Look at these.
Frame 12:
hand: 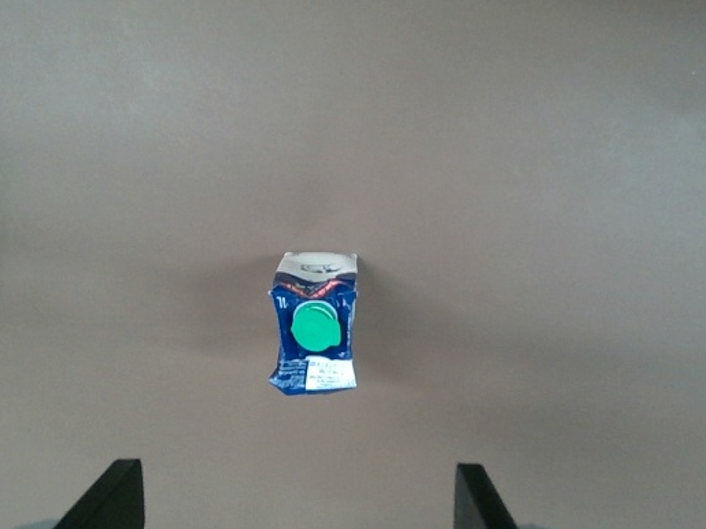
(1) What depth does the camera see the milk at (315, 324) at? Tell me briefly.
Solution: Estimated at 14.2 inches.
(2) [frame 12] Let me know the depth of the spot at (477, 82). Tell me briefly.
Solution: About 20.7 inches.
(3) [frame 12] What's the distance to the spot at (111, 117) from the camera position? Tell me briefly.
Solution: 20.8 inches, roughly.
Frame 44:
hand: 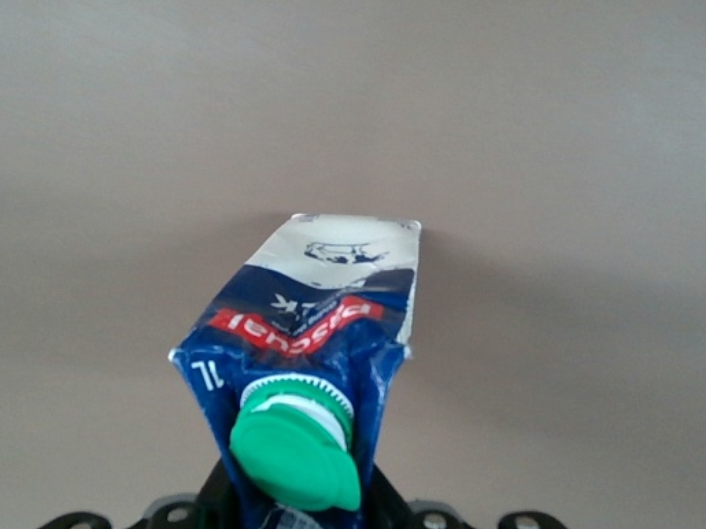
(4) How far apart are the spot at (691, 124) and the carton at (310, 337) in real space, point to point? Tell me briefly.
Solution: Best guess: 12.3 inches.
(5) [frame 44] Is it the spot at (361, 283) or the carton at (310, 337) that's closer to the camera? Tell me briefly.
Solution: Pretty sure it's the carton at (310, 337).
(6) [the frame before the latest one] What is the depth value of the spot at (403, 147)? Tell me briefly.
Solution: It's roughly 21.0 inches from the lens.
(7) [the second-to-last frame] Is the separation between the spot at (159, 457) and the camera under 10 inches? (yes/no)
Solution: No
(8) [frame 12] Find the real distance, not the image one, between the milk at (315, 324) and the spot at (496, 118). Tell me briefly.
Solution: 11.9 inches or so.
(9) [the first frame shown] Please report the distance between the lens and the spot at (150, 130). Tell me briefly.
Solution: I'd estimate 20.9 inches.
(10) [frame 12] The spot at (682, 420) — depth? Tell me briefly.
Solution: Close to 22.7 inches.
